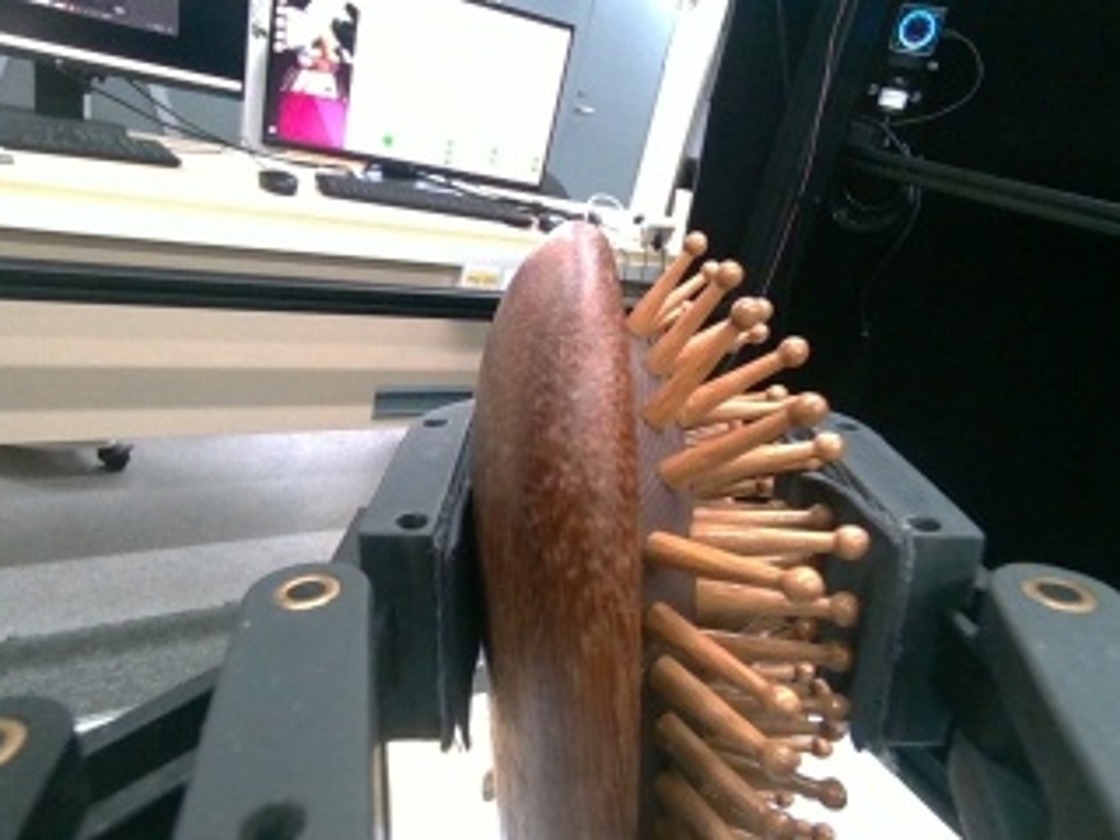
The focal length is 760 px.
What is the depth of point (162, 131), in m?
1.528
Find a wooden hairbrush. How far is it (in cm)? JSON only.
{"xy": [663, 610], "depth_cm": 8.6}
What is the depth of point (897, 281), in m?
1.354
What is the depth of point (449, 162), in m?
1.647
